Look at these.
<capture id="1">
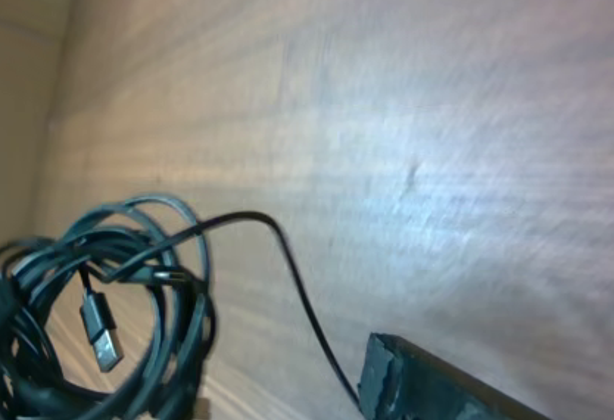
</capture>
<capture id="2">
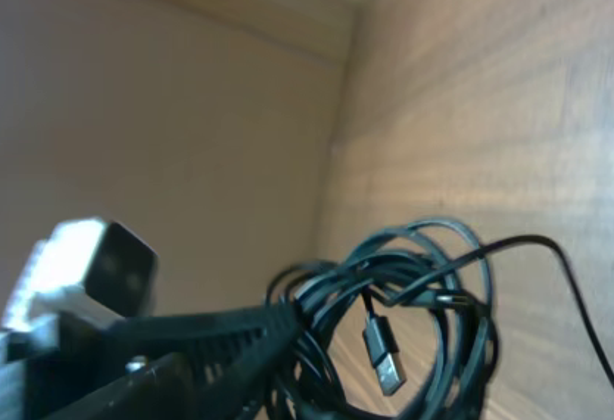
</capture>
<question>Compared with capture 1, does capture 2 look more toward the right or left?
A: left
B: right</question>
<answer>A</answer>
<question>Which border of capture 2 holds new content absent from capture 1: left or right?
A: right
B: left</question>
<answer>B</answer>
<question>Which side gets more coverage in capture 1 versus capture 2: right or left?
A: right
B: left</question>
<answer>A</answer>
